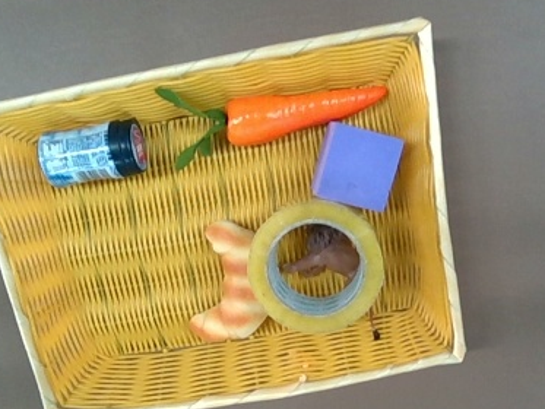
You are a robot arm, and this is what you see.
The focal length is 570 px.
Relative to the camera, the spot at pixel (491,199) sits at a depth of 51.2 cm.
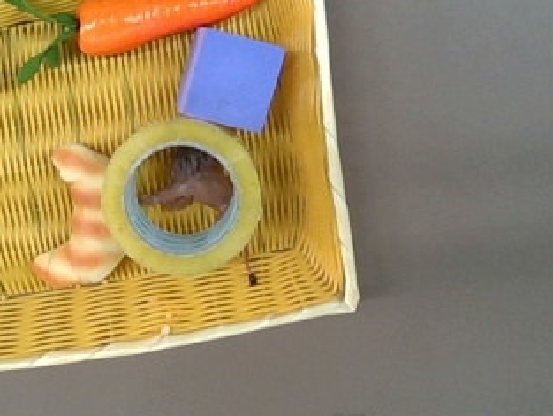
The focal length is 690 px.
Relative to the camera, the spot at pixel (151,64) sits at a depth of 52.3 cm.
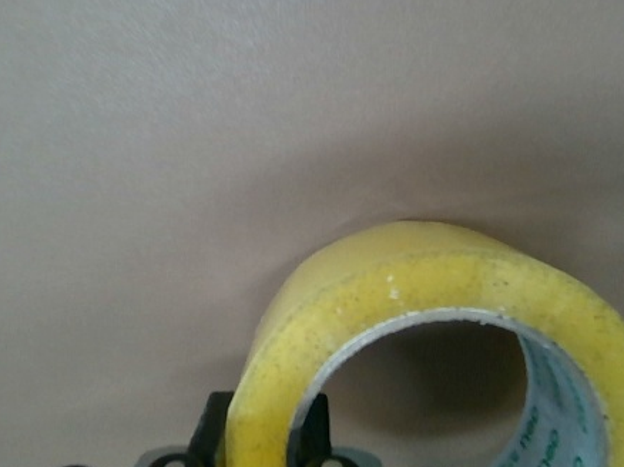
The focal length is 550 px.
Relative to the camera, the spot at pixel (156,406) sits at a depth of 21.0 cm.
